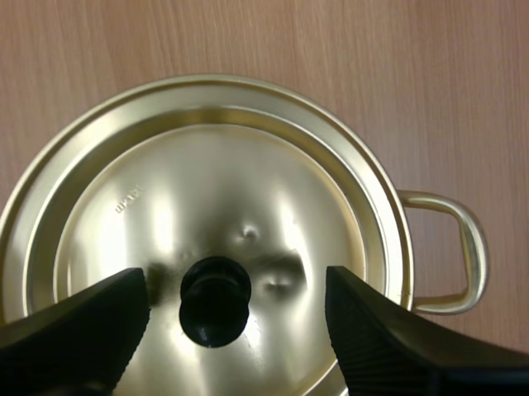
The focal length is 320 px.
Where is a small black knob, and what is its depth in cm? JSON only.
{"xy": [216, 299], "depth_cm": 11.3}
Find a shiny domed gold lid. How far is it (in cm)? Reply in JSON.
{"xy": [207, 199], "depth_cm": 13.9}
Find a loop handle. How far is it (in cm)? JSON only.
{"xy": [466, 248], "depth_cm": 12.8}
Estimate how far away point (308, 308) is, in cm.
14.5
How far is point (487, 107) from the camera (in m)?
0.228
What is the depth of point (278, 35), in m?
0.208
